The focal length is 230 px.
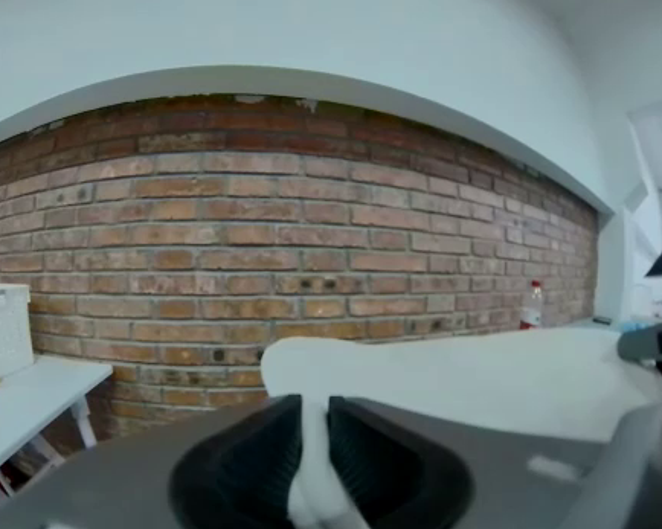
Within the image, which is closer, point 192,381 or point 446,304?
point 192,381

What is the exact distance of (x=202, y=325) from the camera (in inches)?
18.95

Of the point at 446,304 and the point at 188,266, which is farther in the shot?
the point at 446,304

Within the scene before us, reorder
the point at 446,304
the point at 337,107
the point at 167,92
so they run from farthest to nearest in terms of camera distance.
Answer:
the point at 446,304
the point at 337,107
the point at 167,92

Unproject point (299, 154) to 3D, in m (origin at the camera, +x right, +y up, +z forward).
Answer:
(-0.074, 0.274, 0.544)

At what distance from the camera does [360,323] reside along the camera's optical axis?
1.928 feet

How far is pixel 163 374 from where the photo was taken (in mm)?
451

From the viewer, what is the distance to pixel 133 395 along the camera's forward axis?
42.3cm

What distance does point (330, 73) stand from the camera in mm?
422

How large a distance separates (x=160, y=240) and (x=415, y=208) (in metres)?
0.663

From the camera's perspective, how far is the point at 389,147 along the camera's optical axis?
0.609 metres

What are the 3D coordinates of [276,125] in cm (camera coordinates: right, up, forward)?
(-12.9, 35.1, 52.7)

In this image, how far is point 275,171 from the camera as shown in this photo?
1.734ft

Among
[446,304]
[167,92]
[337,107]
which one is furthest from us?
[446,304]

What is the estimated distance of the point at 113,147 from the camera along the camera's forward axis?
16.28 inches

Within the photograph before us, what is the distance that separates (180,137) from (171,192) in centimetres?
14.3

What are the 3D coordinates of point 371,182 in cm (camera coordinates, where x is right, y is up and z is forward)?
(10.7, 21.7, 59.5)

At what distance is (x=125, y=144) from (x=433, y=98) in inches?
30.41

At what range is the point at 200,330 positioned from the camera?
1.576ft

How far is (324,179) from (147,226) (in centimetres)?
44.5

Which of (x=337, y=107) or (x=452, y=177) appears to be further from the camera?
(x=452, y=177)

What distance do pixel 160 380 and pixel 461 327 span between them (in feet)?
2.925

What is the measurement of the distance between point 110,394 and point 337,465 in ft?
2.377
